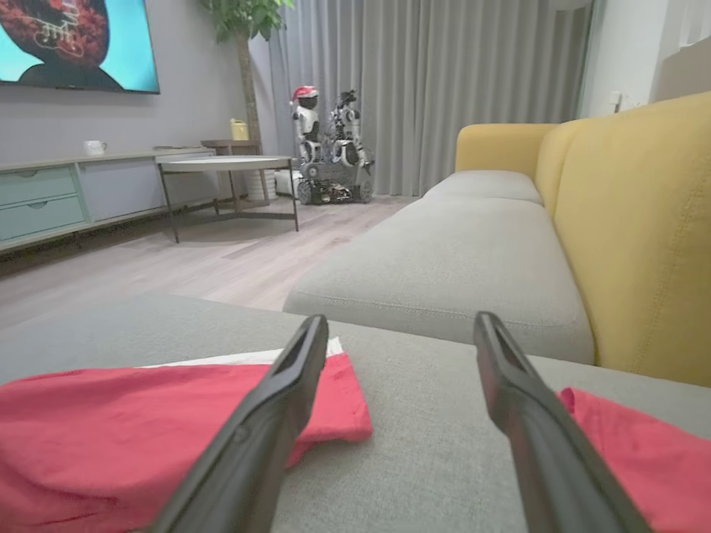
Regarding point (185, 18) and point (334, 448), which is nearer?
point (334, 448)

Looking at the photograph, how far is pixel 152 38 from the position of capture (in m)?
2.745

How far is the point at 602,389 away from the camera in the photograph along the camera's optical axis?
320 millimetres

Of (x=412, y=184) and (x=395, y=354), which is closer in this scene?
(x=395, y=354)

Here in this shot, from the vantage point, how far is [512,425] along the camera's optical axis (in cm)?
7.4

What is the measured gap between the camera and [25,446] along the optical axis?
0.787ft

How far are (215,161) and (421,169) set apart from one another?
211.4cm

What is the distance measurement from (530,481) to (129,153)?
8.945 feet

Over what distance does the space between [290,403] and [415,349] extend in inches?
13.70

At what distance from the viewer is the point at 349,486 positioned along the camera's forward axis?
0.775 feet

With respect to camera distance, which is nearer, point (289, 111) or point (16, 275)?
point (16, 275)

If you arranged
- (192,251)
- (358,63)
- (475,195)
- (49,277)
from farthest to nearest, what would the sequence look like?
(358,63)
(192,251)
(49,277)
(475,195)

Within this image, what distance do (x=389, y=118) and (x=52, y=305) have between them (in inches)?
122.67

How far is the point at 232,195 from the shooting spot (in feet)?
10.146

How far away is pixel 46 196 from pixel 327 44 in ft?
9.307

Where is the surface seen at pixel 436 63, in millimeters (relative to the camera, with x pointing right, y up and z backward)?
(743, 1848, -3401)

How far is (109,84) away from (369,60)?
2201mm

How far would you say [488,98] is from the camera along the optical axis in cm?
331.3

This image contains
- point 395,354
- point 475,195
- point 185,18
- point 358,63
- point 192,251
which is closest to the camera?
point 395,354

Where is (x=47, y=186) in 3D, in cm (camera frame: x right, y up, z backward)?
(-151.4, 39.2, -195.8)

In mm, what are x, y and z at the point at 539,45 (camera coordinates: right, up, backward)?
(1547, 1866, -3036)

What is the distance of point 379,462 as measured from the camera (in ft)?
0.829

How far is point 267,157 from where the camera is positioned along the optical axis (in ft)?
8.131
